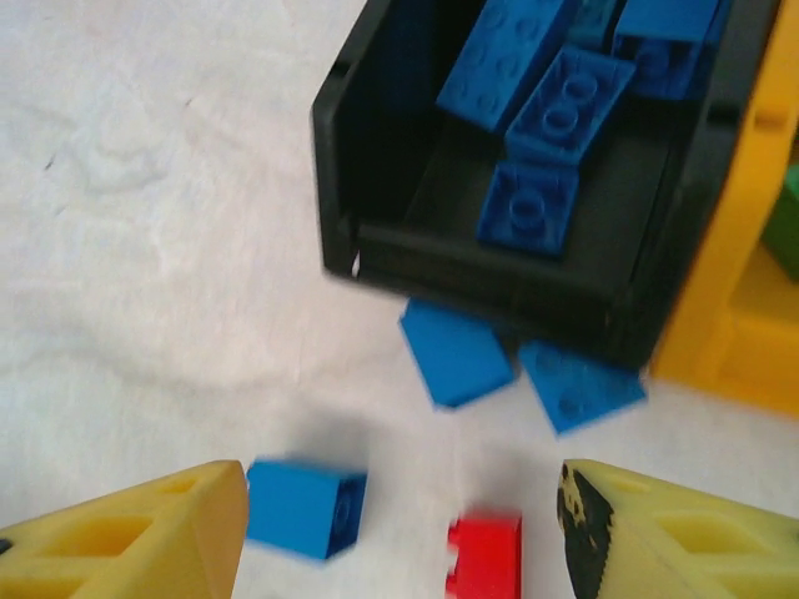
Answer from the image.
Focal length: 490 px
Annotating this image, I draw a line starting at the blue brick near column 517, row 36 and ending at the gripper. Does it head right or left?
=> left
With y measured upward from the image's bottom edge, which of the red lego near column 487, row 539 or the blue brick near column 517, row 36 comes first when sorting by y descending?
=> the blue brick
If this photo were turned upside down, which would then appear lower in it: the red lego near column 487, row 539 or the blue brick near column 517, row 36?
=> the blue brick
